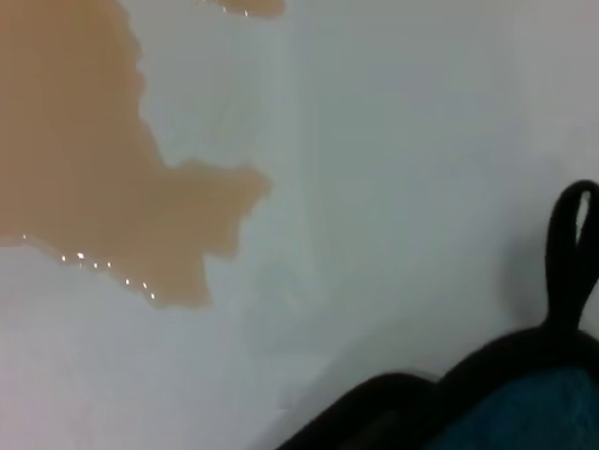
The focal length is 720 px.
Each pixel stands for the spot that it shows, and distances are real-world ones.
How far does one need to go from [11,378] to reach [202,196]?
0.069 m

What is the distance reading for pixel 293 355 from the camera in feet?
0.626

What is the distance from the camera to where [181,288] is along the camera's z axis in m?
0.194

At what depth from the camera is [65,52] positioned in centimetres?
20.6

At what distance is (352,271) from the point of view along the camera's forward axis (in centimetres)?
19.4

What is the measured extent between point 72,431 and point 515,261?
0.124 meters

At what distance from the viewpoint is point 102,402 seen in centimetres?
19.0

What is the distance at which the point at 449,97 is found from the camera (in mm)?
201

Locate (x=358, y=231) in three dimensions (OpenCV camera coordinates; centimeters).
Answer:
(1.6, 0.2, 19.6)

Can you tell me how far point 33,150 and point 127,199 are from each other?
0.030 m

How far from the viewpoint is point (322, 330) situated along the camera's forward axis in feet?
0.629

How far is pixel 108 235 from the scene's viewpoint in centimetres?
19.7

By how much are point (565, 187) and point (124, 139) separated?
0.396 ft

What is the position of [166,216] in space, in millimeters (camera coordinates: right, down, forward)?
(-36, -2, 198)
